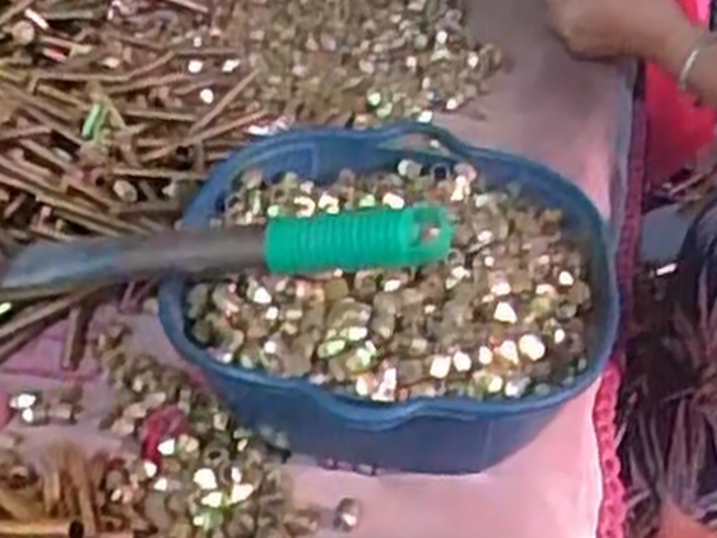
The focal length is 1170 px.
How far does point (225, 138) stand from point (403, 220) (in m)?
0.294

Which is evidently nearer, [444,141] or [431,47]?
[444,141]

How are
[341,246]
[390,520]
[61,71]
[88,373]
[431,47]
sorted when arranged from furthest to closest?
1. [431,47]
2. [61,71]
3. [88,373]
4. [390,520]
5. [341,246]

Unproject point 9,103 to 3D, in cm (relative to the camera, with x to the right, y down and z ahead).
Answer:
(-22.7, -10.8, 76.4)

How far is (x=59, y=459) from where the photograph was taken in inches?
23.72

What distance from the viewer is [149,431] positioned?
62.1 cm

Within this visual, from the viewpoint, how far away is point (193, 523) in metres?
0.557

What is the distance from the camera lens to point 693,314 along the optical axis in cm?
79.5

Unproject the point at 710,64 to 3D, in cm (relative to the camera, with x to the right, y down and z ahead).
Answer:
(25.1, -14.6, 83.1)

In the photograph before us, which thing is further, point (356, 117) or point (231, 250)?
point (356, 117)

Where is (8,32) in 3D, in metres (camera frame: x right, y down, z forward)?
(-0.261, -0.177, 0.877)

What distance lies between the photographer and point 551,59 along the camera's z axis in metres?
0.986

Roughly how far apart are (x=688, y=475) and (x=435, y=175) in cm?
31.9

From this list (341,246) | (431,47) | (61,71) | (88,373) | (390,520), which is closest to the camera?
(341,246)

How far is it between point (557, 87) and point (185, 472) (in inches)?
20.92

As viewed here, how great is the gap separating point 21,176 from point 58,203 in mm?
37

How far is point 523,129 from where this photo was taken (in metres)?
0.923

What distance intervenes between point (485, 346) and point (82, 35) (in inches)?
19.69

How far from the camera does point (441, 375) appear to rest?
567 mm

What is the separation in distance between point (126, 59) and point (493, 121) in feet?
0.937

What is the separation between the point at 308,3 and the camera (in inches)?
39.61

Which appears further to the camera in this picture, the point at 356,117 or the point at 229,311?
the point at 356,117

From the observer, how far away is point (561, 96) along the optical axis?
976mm
